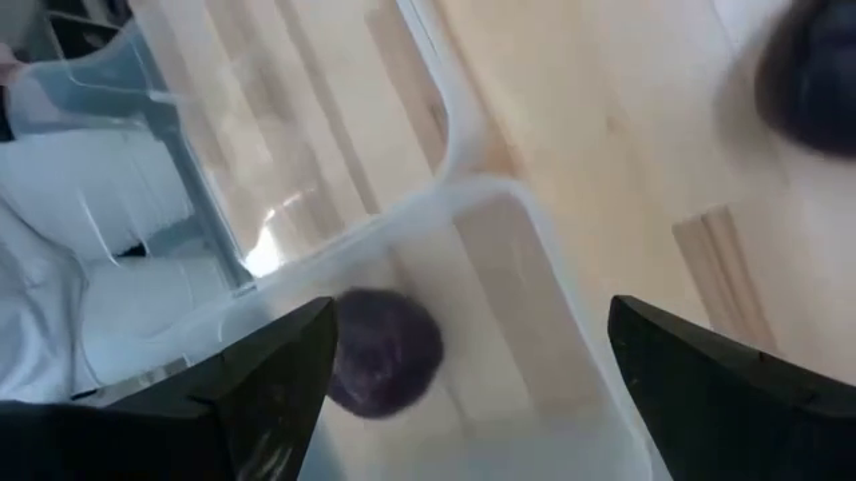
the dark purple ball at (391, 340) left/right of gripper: left
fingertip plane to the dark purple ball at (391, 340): 0.069m
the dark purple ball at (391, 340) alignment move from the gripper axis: left by 0.029m / down by 0.051m
